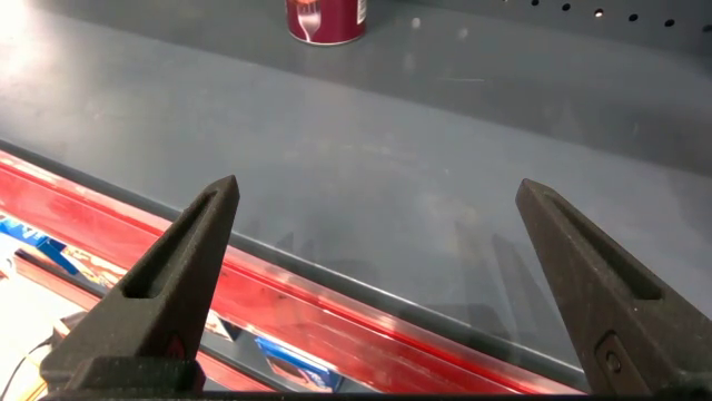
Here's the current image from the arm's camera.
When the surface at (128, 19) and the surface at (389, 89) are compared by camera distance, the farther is the surface at (128, 19).
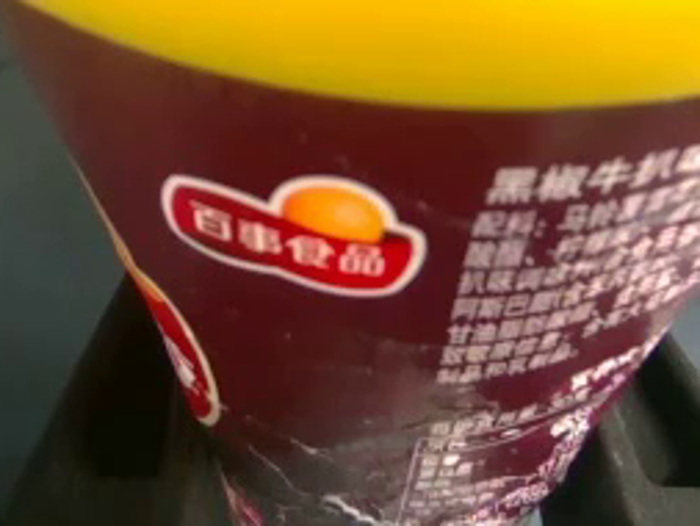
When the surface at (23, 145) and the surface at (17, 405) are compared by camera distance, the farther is the surface at (23, 145).
